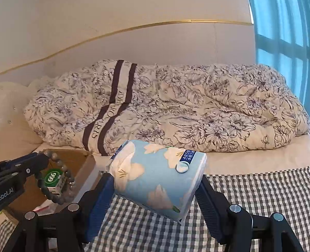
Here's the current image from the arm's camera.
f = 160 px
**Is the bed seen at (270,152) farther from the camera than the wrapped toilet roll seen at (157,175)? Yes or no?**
yes

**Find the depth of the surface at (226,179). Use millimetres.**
Its depth is about 425 millimetres.

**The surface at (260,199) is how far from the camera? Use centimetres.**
Somewhere near 33.1 centimetres.

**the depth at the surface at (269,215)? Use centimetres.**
The camera is 28.0 centimetres from the surface at (269,215).

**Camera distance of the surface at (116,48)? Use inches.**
It's roughly 48.6 inches from the lens.

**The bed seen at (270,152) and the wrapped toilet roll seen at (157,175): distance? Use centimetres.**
About 58.0 centimetres apart.

